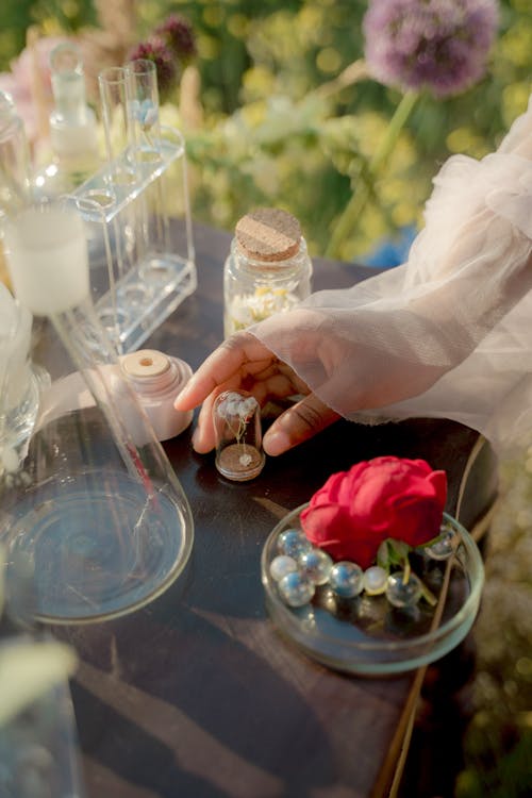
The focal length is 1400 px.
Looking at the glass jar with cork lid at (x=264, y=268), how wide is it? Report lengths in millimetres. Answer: I'd estimate 52 millimetres.
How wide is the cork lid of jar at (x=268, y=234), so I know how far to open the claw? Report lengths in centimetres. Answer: 3.8 centimetres or so.
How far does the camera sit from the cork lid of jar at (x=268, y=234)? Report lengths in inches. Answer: The cork lid of jar at (x=268, y=234) sits about 32.6 inches away.
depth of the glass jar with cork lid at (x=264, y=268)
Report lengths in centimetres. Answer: About 82.9 centimetres.
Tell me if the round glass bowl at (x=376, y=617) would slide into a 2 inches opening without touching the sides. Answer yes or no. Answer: No.
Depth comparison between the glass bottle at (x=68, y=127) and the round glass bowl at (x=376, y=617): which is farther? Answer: That would be the glass bottle.
